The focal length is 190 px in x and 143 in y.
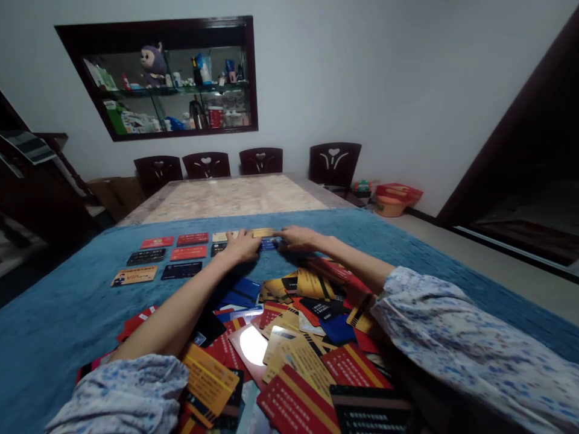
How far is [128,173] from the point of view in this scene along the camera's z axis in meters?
1.625

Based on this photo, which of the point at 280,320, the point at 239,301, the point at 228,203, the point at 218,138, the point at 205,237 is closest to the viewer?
the point at 280,320

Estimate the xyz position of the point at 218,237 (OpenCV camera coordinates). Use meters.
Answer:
(-0.204, 0.079, 0.519)

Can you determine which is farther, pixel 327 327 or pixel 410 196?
pixel 410 196

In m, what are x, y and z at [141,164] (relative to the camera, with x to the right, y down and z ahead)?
(-1.400, -0.681, 1.550)

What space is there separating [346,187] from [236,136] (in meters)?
1.214

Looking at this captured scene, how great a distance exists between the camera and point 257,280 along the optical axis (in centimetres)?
38.0

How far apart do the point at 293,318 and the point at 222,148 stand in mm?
1840

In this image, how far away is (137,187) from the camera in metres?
1.702

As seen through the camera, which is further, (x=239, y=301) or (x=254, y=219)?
(x=254, y=219)

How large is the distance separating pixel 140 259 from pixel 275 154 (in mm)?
1700

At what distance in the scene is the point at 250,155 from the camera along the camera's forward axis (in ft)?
5.683

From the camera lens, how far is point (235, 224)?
603 mm

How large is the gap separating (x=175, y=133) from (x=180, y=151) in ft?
0.654

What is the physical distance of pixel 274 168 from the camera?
181.7 cm

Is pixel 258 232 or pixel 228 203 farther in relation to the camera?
pixel 228 203

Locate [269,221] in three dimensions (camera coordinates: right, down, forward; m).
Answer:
(-0.068, 0.020, 0.633)

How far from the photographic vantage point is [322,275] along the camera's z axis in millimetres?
406

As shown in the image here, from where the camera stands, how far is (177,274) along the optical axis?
0.373 meters

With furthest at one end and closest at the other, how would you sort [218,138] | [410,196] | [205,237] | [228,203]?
[410,196], [218,138], [228,203], [205,237]

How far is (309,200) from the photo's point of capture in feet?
2.805

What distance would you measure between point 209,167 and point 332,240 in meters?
1.634

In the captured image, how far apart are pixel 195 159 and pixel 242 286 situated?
168.7cm
